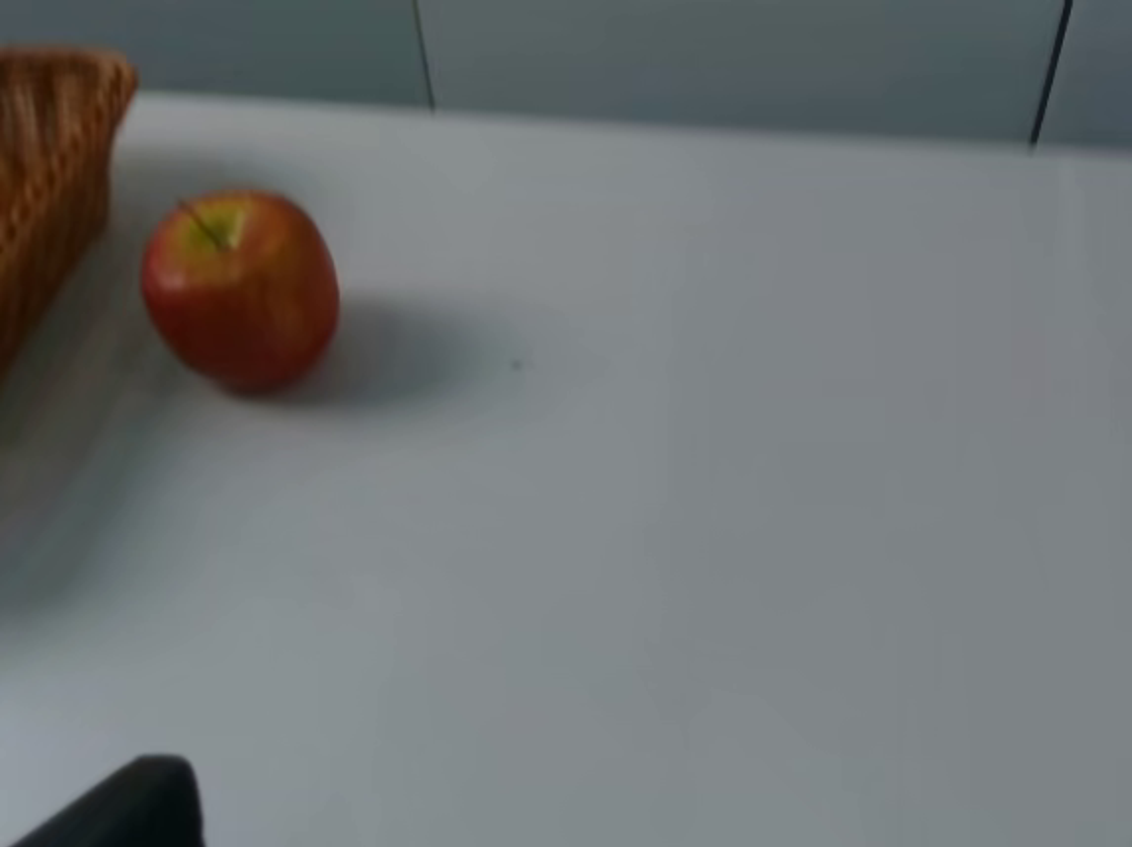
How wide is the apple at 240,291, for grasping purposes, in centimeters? 7.8
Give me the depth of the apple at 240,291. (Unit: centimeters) 48.6
